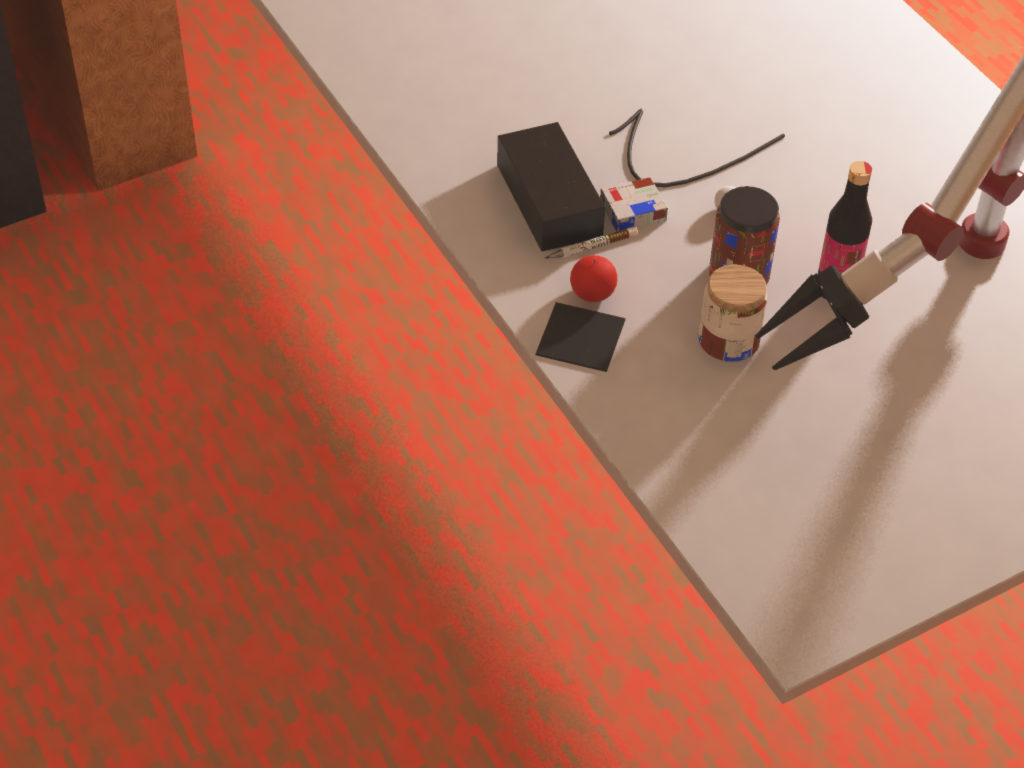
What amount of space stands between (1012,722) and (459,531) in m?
1.024

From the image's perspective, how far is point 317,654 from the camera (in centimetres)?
340.0

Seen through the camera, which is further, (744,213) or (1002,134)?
(744,213)

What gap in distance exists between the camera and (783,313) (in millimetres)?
2586

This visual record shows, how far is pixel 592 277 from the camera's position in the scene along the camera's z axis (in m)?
2.737

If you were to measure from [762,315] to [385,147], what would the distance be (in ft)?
2.220

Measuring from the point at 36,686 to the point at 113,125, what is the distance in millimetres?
1255

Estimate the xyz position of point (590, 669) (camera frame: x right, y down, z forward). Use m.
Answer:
(0.136, 0.493, 3.391)

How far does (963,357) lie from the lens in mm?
2727

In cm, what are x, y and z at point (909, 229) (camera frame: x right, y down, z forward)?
(50.7, -19.7, 250.1)

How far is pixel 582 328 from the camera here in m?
2.743

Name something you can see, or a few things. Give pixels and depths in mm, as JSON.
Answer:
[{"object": "bottle", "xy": [849, 222], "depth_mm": 2679}]

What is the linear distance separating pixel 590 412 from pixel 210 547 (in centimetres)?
113.7

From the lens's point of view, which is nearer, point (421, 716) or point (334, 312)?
point (421, 716)

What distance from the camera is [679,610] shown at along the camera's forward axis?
136.81 inches

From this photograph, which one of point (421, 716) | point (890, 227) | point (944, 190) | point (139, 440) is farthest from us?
point (139, 440)

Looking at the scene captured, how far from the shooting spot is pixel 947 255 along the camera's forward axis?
251.2cm

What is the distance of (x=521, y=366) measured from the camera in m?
3.845
